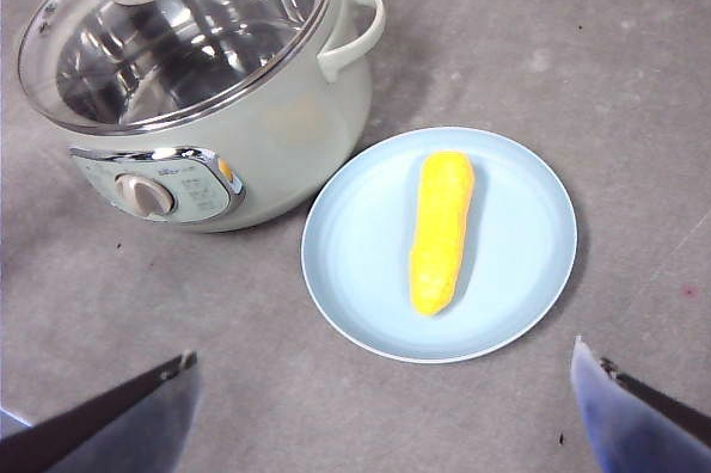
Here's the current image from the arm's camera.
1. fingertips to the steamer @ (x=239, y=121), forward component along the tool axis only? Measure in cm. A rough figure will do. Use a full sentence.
The forward offset of the steamer @ (x=239, y=121) from the gripper's fingertips along the tool axis is 24cm.
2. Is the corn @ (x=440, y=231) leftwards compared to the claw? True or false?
false
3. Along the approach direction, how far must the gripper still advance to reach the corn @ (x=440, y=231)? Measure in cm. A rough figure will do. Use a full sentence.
The forward distance from the fingertips along the gripper's pointing direction to the corn @ (x=440, y=231) is 24cm.
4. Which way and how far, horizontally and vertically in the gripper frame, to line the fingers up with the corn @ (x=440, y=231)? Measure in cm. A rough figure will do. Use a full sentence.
Aligning the claw with the corn @ (x=440, y=231) in the gripper's frame takes 3cm right and 4cm down.
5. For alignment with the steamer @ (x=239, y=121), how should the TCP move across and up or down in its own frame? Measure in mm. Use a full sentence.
To line the gripper up with the steamer @ (x=239, y=121) in its own frame, it should move 97mm left and 31mm up.
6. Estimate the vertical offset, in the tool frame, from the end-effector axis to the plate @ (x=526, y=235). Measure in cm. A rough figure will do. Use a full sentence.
The TCP, moving up or down in the tool frame to center on the plate @ (x=526, y=235), needs to go 5cm down.
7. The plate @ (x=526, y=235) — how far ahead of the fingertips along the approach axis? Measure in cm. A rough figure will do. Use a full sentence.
Only counting the approach direction, the plate @ (x=526, y=235) is forward of the fingertip plane by 26cm.
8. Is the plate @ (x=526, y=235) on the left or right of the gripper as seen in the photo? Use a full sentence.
From the hand's current position, the plate @ (x=526, y=235) is to the right.
